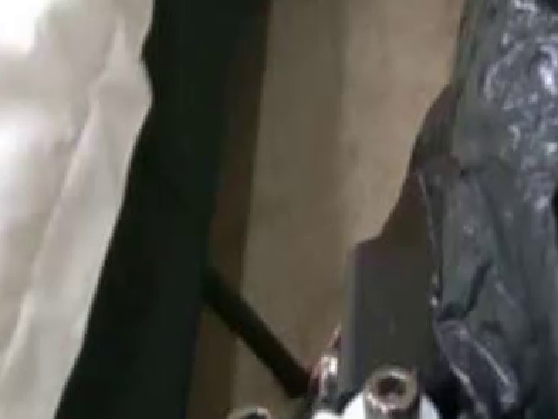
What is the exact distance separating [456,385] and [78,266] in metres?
0.35

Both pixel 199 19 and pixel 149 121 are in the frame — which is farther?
pixel 199 19

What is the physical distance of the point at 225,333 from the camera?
2.856ft

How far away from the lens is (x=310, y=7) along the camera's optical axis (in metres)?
1.14

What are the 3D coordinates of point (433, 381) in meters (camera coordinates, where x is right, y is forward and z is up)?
(0.022, 0.098, -0.019)

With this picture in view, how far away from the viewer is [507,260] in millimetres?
95

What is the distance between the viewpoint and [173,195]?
605mm

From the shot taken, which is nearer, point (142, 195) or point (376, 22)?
point (142, 195)

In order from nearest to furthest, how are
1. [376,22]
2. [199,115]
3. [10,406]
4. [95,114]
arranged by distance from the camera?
[10,406] → [95,114] → [199,115] → [376,22]

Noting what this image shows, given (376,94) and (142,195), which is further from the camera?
(376,94)

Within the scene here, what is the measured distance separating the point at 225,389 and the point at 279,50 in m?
0.47

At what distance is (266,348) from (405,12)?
1.491ft

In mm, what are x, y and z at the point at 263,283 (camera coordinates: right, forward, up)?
(-17, 883, -69)

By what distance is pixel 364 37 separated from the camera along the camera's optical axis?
1006 millimetres

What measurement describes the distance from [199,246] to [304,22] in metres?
0.58

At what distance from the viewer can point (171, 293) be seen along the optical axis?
0.56 m

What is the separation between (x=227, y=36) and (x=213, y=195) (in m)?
0.18

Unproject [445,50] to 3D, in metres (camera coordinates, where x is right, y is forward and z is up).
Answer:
(0.216, 0.883, 0.156)

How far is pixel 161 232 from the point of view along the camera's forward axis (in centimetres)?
57.3

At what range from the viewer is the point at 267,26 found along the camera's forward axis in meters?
1.19

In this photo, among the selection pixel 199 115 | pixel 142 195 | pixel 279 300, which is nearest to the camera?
pixel 142 195

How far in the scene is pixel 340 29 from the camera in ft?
3.47

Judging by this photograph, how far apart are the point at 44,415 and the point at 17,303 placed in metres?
0.04
